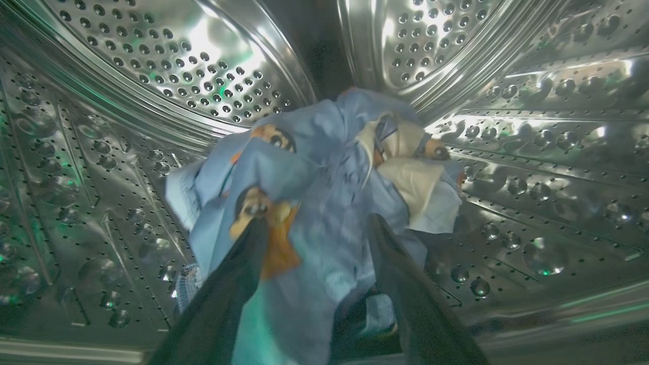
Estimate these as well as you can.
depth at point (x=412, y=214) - 0.10 meters
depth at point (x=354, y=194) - 0.10 meters
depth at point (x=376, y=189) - 0.10 meters
